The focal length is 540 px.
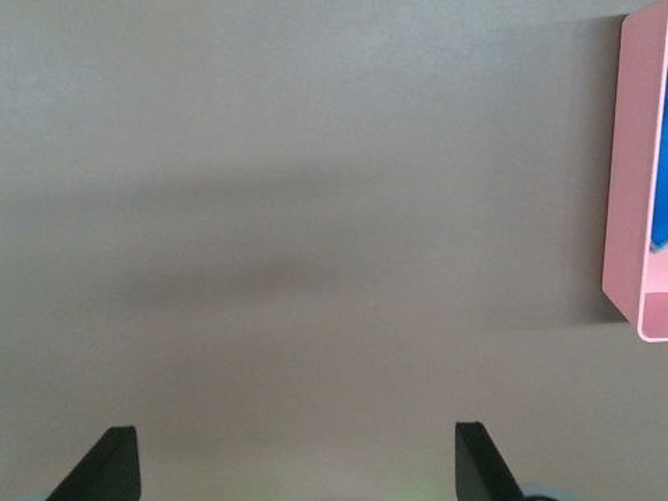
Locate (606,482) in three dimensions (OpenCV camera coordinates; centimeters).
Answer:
(34.5, 29.3, 68.4)

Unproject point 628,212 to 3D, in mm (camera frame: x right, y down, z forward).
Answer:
(294, -38, 534)

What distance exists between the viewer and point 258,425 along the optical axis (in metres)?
0.679

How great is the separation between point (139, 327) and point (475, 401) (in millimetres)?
414

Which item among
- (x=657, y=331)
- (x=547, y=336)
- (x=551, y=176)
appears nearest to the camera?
(x=657, y=331)

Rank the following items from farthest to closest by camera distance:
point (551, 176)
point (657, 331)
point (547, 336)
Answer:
point (547, 336) → point (551, 176) → point (657, 331)

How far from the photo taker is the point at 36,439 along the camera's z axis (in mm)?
699

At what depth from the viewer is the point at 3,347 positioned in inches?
26.03

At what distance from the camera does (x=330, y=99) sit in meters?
0.561

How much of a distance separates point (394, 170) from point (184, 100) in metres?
0.236

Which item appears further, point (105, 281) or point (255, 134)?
point (105, 281)

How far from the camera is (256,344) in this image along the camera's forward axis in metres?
0.647

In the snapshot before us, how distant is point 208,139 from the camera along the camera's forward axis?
57.7cm

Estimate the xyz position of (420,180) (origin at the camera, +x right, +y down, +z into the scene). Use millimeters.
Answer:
(94, -76, 583)

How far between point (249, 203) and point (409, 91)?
210 mm

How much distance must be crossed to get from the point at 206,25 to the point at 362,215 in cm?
25.6

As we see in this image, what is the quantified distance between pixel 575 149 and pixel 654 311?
7.48 inches

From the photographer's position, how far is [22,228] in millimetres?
615

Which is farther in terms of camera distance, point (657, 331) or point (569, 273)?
point (569, 273)

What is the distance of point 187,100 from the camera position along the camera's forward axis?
0.566m

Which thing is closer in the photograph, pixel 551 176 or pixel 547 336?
pixel 551 176

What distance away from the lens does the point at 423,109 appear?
0.561m

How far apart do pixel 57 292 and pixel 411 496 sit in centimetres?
50.8
